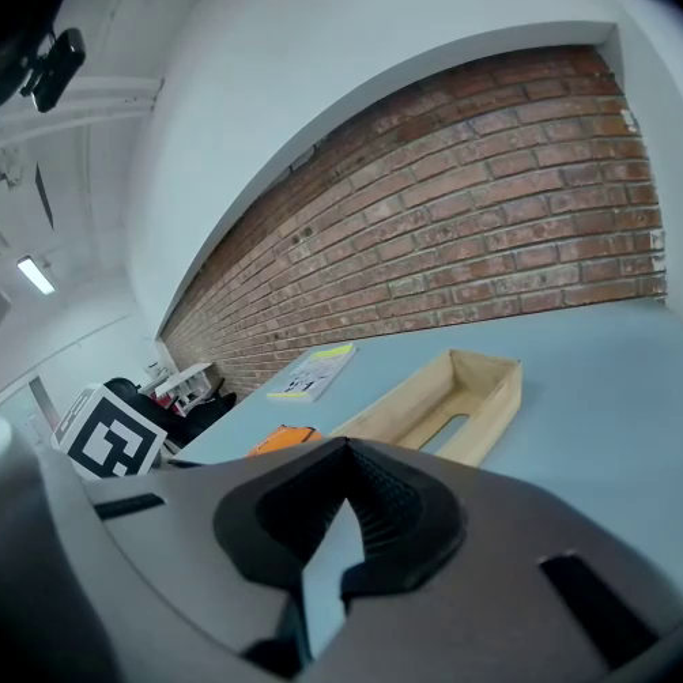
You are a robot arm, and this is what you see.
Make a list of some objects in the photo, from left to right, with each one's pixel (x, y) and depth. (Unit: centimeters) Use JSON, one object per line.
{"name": "white and yellow booklet", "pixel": [320, 368], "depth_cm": 61.4}
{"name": "wooden box", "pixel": [486, 389], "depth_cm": 27.1}

